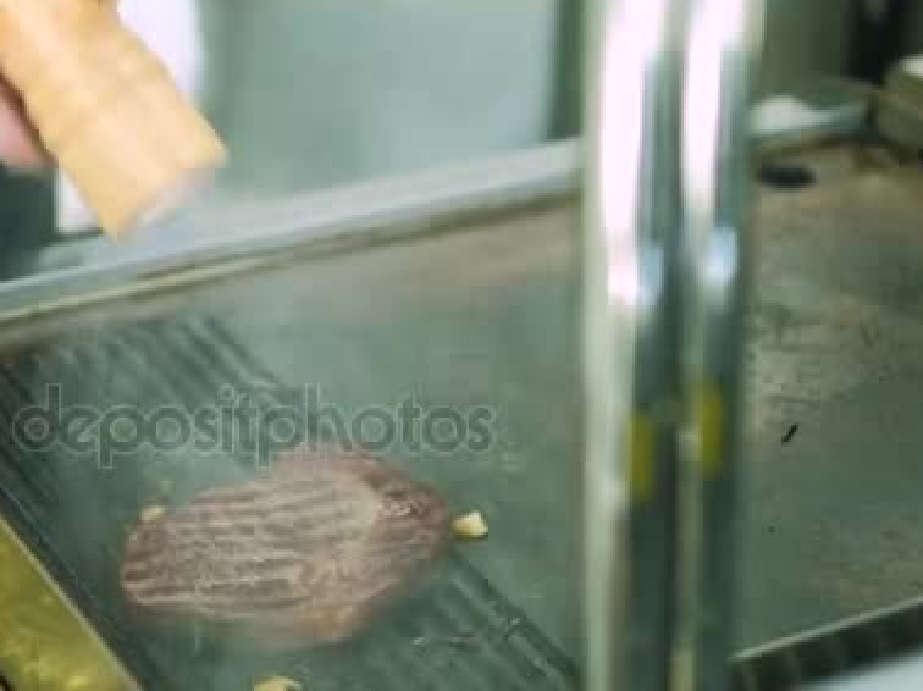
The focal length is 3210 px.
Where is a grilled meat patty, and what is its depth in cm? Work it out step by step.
Position in the image: (289, 550)
Opposite edges: (120, 582), (448, 518)
Size in the image = √((448 − 120)² + (582 − 518)²) = 334 px
Physical size ≈ 15.1 cm
Distance from the camera = focal length × physical size ÷ size in the image = 3210 × 15.1 ÷ 334 = 145.1 cm
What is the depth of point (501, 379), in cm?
159.8
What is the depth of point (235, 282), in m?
1.709
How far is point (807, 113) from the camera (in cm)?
184.0
